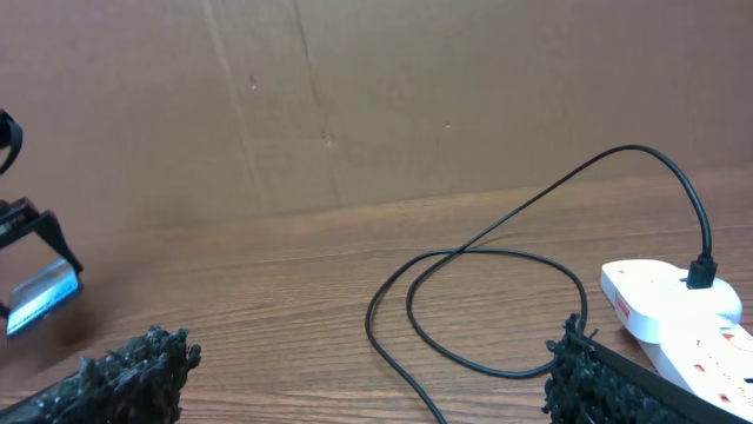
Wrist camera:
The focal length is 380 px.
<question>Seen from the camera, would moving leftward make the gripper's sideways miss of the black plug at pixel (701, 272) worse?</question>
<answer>yes</answer>
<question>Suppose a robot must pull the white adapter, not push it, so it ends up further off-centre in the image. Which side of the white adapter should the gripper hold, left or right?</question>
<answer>right</answer>
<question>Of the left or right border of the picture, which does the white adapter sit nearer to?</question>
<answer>right</answer>
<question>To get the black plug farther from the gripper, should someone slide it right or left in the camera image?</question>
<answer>right</answer>
